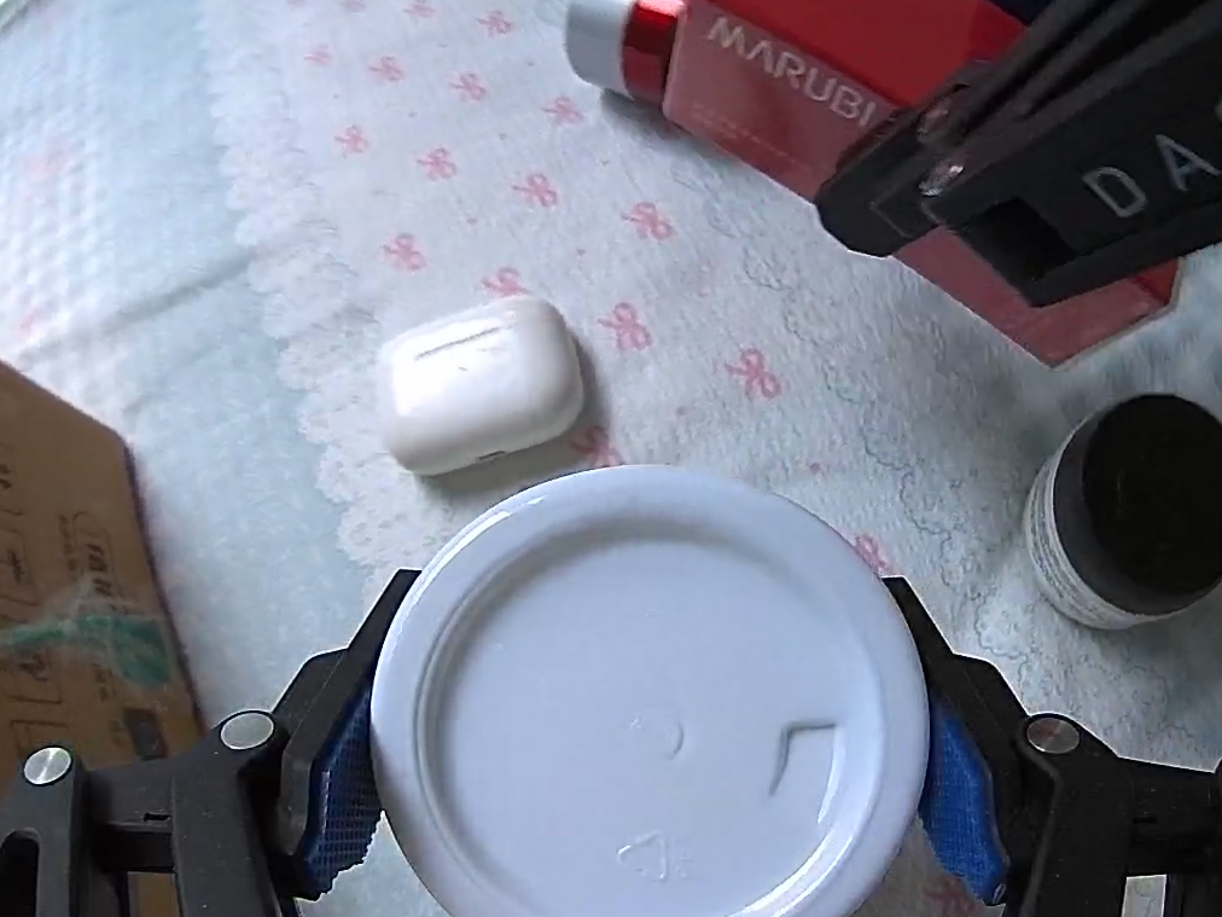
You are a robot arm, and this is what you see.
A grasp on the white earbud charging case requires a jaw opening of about 5.2 centimeters.
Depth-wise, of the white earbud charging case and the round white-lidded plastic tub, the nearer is the round white-lidded plastic tub.
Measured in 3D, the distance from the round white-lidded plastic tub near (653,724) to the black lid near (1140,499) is 11.3 centimeters.
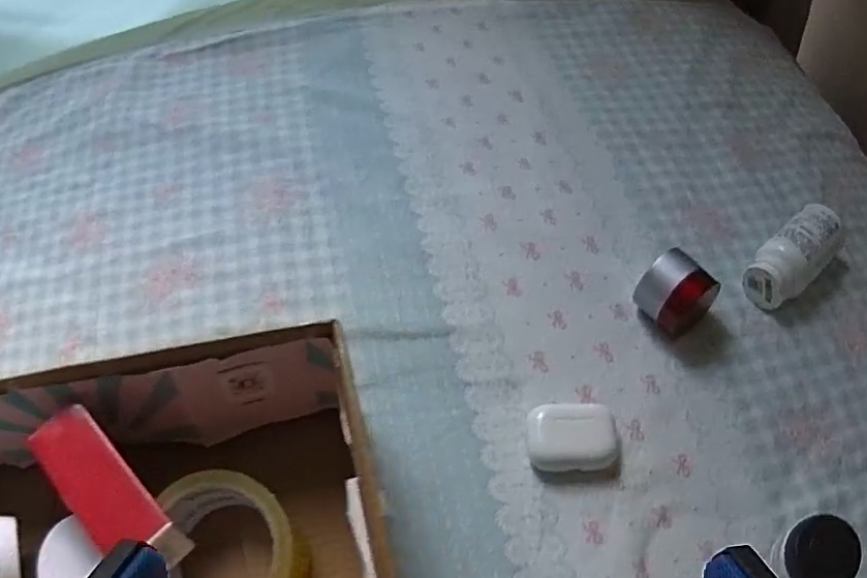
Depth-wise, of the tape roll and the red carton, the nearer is the red carton.
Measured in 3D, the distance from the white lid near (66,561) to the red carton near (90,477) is 6.6 centimeters.
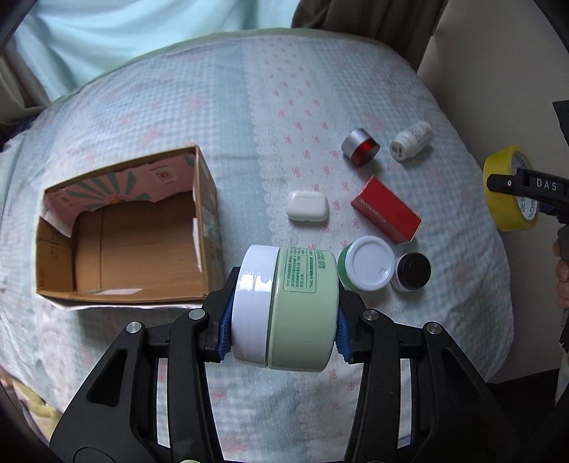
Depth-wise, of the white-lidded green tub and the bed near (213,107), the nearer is the white-lidded green tub.
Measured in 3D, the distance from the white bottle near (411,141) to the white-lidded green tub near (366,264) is 23.8 centimeters.
